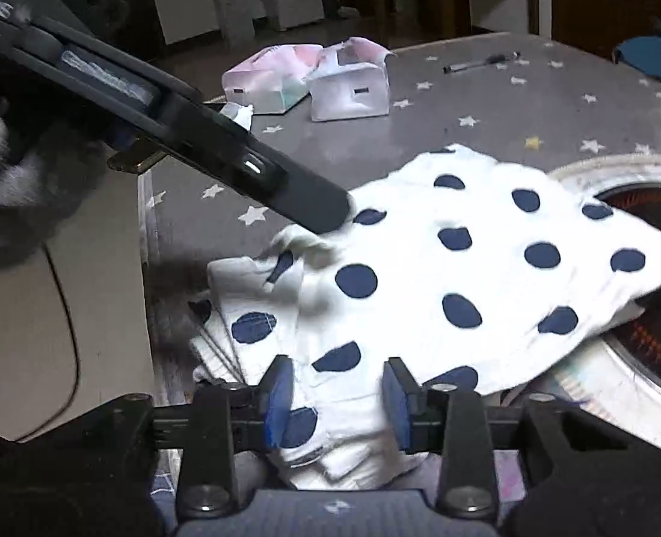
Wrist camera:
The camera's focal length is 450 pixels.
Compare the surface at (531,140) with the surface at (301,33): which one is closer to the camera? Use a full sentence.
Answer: Looking at the surface at (531,140) and the surface at (301,33), what sits nearer the lens is the surface at (531,140).
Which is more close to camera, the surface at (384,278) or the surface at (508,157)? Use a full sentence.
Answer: Of the surface at (384,278) and the surface at (508,157), nearest the camera position is the surface at (384,278).
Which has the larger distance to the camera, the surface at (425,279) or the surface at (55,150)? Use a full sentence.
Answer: Between the surface at (425,279) and the surface at (55,150), the object deeper in the scene is the surface at (425,279).
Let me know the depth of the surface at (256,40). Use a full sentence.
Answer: The camera is separated from the surface at (256,40) by 405.5 cm.
